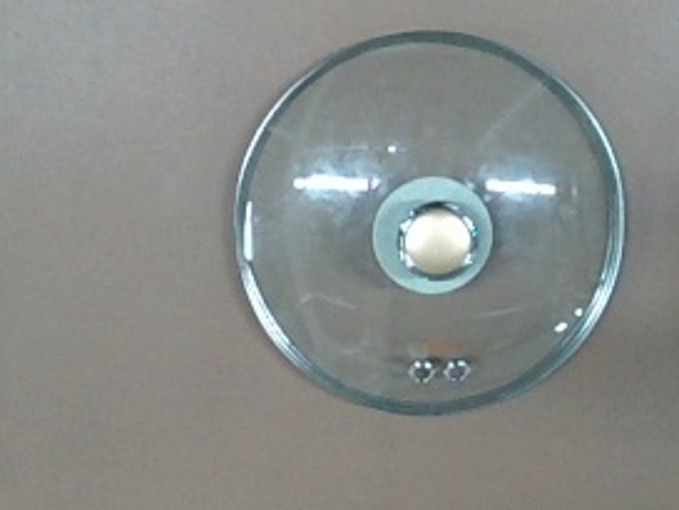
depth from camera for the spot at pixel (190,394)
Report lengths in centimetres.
approximately 62.6 centimetres

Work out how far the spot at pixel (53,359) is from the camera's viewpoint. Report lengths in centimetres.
approximately 62.2 centimetres

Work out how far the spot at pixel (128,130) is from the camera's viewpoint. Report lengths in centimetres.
approximately 60.0 centimetres

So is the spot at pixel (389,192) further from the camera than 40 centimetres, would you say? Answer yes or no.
yes

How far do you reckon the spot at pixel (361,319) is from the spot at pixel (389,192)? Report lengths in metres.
approximately 0.082 metres

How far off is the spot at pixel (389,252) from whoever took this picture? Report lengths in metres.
approximately 0.579 metres

